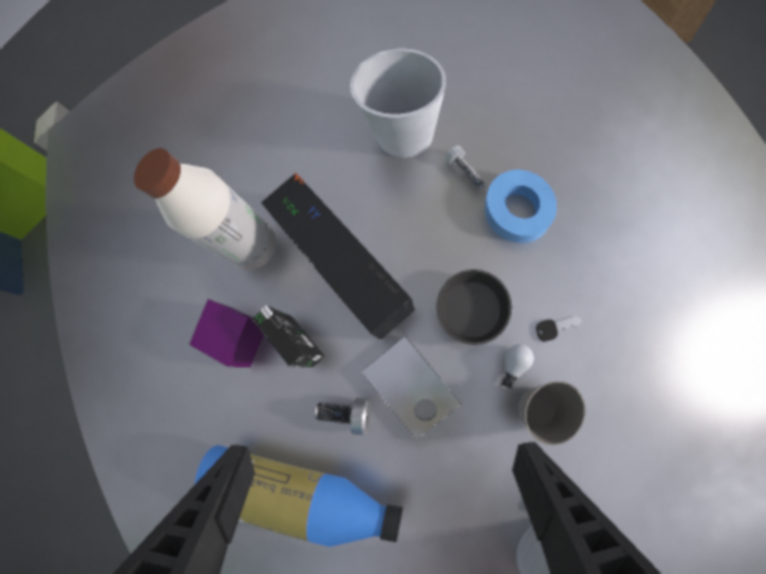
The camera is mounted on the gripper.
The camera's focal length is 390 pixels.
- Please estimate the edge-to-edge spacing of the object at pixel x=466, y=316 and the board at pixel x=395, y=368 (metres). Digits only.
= 0.028
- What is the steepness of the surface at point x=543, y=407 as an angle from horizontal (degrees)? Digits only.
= 0
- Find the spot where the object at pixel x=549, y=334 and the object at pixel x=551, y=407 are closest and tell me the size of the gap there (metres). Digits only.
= 0.038
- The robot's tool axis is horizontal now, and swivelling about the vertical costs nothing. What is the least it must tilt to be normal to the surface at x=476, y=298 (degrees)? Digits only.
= 90
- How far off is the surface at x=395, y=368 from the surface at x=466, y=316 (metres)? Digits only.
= 0.072
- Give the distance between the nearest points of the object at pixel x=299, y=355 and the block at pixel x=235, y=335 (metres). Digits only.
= 0.012
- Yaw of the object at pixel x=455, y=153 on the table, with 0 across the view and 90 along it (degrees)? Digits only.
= 56
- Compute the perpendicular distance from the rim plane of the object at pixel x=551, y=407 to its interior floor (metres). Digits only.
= 0.048
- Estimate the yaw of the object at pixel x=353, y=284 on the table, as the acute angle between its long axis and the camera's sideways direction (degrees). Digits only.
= 49
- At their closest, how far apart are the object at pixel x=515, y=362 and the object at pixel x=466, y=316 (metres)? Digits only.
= 0.014
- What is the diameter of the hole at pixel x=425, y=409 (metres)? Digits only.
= 0.018
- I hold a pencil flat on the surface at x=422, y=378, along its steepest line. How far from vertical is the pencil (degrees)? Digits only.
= 90
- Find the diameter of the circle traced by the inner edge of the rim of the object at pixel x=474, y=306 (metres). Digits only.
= 0.057
